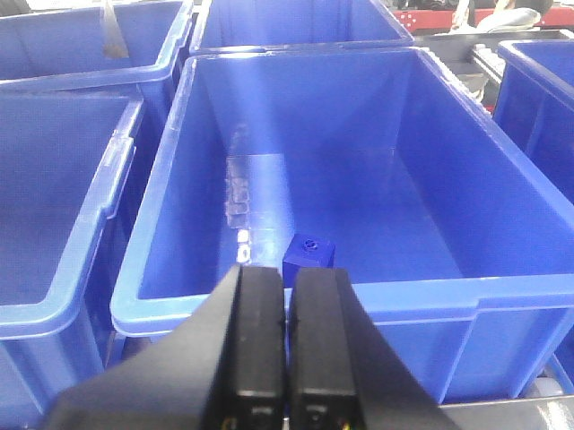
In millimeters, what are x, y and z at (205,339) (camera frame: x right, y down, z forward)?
(-13, 26, 81)

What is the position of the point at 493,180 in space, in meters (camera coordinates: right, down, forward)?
(0.219, -0.015, 0.448)

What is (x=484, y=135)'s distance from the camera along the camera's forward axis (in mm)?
462

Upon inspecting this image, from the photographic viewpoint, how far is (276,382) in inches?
3.16

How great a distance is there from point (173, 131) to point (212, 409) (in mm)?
436

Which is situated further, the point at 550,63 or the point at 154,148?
the point at 550,63

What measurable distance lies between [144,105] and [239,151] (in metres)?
0.215

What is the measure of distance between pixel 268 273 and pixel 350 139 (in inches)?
25.32

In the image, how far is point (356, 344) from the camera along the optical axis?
84 mm

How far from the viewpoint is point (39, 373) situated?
1.108ft

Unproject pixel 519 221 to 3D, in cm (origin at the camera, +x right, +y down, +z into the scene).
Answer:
(22.2, 2.4, 40.6)

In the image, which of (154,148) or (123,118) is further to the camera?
(154,148)

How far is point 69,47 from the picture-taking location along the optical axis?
837 millimetres

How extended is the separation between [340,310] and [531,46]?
0.717m

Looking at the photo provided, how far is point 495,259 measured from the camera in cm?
44.7

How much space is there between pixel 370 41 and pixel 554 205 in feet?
1.333

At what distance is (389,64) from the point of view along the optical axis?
668mm

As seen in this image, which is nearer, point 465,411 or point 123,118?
point 465,411

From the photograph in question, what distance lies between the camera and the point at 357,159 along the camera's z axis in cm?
73.2

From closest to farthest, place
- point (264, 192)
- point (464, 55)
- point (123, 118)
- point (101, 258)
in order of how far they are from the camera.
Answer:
point (101, 258) < point (123, 118) < point (264, 192) < point (464, 55)

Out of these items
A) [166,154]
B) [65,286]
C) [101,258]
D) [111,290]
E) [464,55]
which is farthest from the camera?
[464,55]

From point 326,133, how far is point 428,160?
18.1 centimetres

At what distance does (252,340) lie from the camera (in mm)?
90
